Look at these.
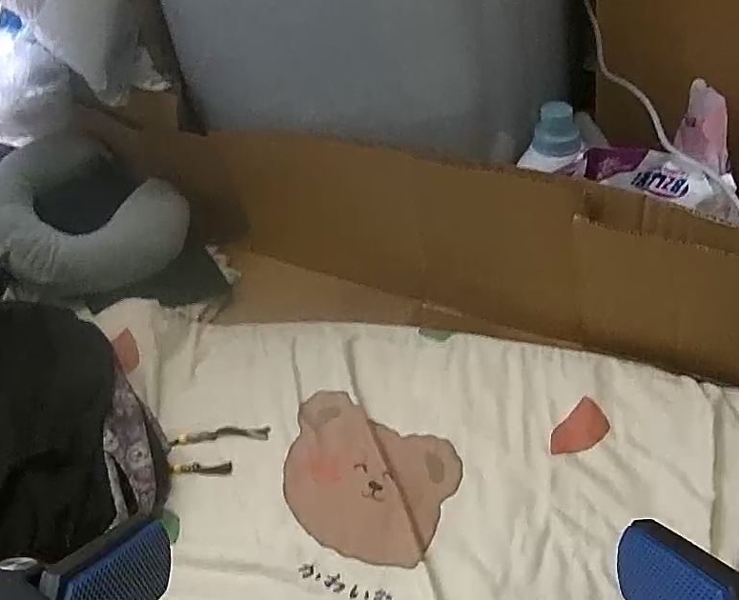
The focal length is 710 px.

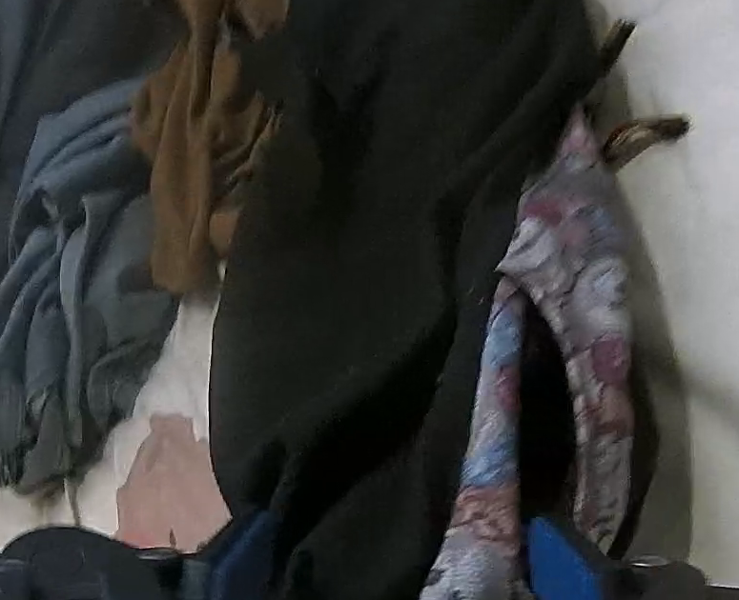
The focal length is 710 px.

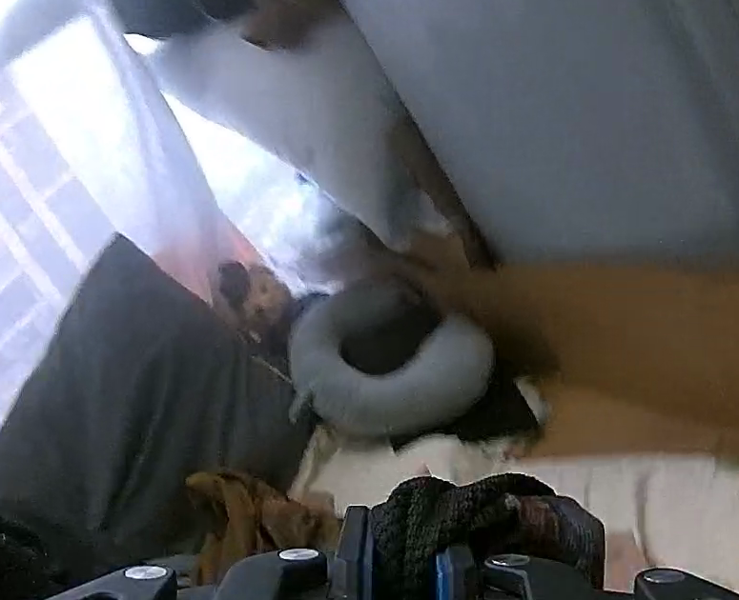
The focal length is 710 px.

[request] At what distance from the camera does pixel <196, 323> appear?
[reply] 107 centimeters
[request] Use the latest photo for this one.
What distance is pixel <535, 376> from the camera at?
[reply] 107 centimeters
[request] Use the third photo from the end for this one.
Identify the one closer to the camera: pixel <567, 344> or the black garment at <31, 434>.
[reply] the black garment at <31, 434>
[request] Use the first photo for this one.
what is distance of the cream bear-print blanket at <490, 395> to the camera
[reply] 80 centimeters
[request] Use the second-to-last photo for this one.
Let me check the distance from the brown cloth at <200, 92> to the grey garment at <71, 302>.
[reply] 19 centimeters
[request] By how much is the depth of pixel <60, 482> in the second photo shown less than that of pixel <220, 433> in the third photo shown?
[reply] 45 centimeters
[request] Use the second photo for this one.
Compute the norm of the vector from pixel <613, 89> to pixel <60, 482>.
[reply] 54 centimeters
